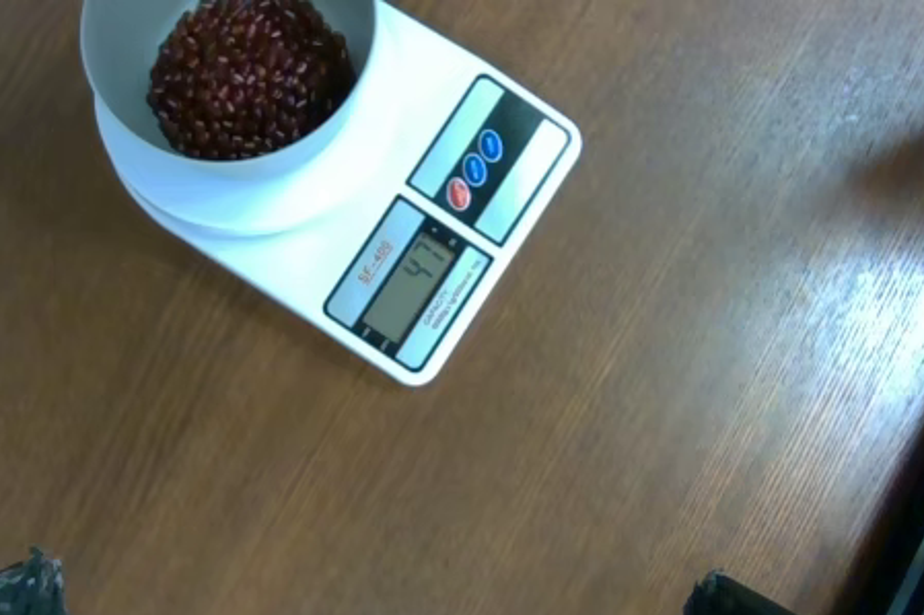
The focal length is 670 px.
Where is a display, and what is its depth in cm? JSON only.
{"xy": [404, 297], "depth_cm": 31.8}
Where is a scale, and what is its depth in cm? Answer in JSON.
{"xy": [375, 237], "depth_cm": 31.8}
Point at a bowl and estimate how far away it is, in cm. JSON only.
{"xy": [120, 52], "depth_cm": 28.3}
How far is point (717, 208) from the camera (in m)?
0.337
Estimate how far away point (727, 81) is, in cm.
34.4
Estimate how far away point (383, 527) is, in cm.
32.5
